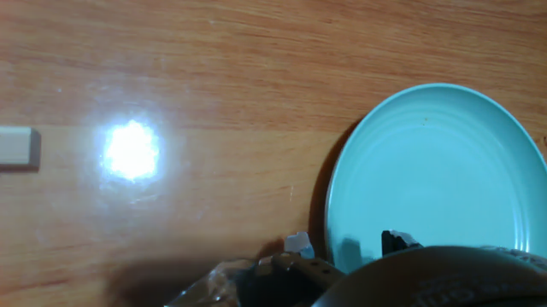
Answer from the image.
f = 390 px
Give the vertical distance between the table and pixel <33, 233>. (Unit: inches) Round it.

approximately 0 inches

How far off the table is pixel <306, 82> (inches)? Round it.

approximately 0 inches

